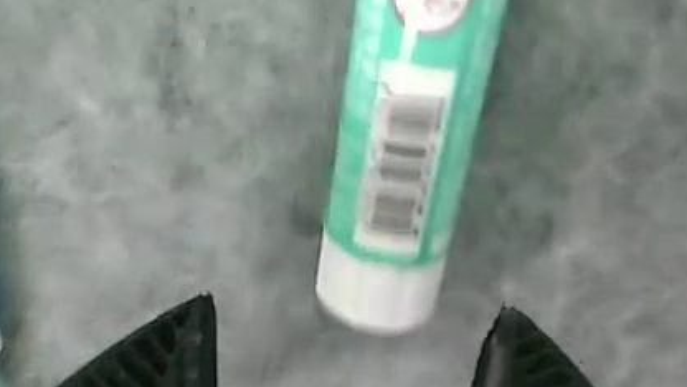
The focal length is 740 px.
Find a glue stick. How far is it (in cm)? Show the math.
Pixel: (421, 58)
Endpoints: (350, 50), (487, 75)
Apparent size = sqrt((487 - 350)**2 + (75 - 50)**2) = 139 px
Real size ~ 1.9 cm
Depth = focal length * real size / apparent size = 740 * 1.9 / 139 = 10.1 cm
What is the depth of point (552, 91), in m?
0.118
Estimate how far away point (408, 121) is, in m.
0.103
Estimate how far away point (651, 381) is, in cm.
14.2
